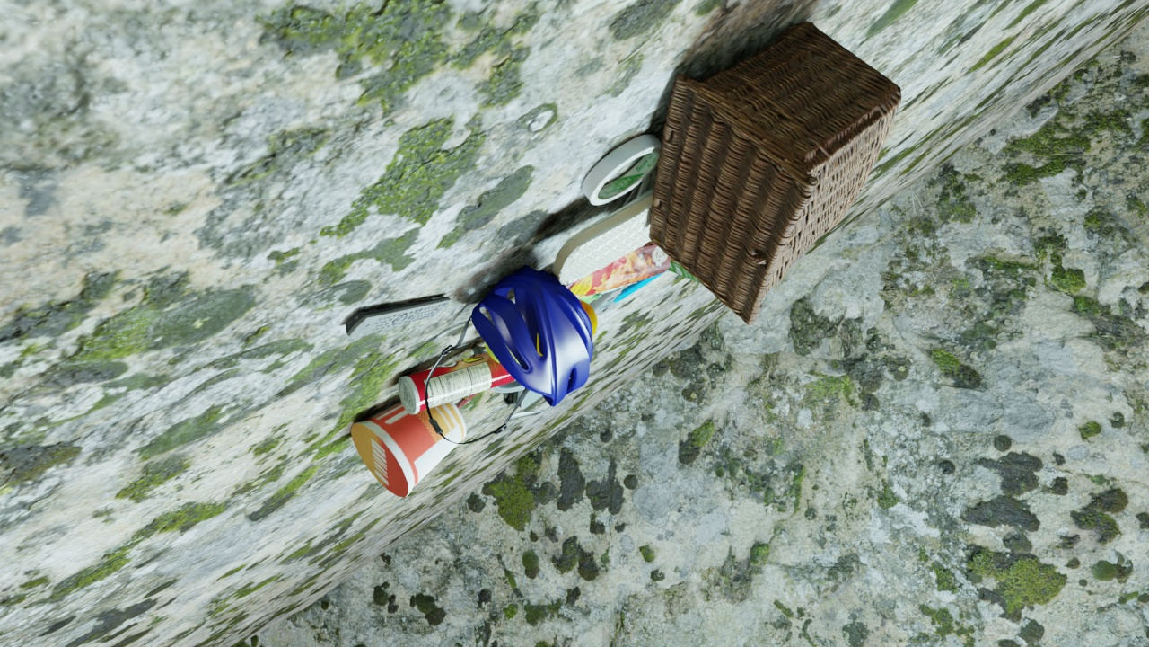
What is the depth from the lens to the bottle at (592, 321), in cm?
117.3
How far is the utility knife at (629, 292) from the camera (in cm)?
133.9
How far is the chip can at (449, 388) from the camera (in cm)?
113.0
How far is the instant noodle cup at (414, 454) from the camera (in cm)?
118.1
